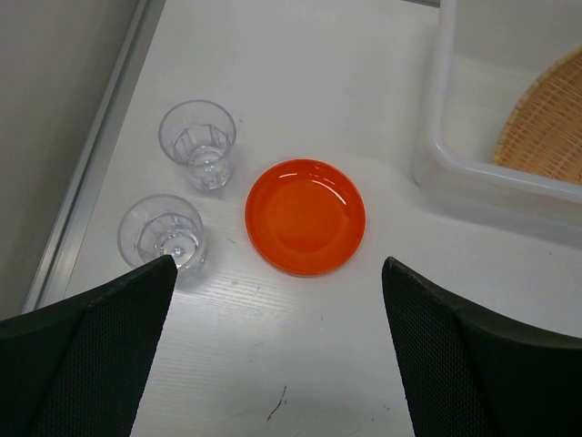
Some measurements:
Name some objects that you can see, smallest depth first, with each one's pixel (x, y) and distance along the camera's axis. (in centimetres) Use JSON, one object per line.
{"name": "clear drinking glass", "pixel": [157, 226], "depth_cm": 40.6}
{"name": "clear drinking glass", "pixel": [199, 136], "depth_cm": 45.1}
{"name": "orange plate", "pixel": [304, 217], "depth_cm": 45.7}
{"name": "woven wicker basket", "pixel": [542, 136], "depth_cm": 48.7}
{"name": "white plastic bin", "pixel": [486, 54], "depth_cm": 54.9}

